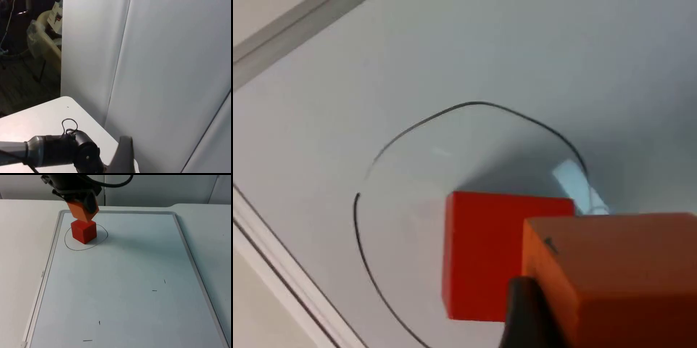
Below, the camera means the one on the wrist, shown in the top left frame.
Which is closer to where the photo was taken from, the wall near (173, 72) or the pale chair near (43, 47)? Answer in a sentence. The wall near (173, 72) and the pale chair near (43, 47) differ in depth, and the closer of them is the wall.
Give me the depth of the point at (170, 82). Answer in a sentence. The range from the camera to the point at (170, 82) is 0.672 m.
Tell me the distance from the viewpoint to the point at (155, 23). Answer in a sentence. The camera sees the point at (155, 23) at a depth of 0.647 m.
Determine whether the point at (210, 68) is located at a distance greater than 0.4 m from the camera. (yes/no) Yes.
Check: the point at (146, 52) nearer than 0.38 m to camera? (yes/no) No.
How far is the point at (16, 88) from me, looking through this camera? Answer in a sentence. The camera is separated from the point at (16, 88) by 2.266 m.
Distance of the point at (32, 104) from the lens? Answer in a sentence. Along the camera's viewing axis, the point at (32, 104) is 2.115 m out.
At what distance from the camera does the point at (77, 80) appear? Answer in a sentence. The distance between the camera and the point at (77, 80) comes out to 1.118 m.
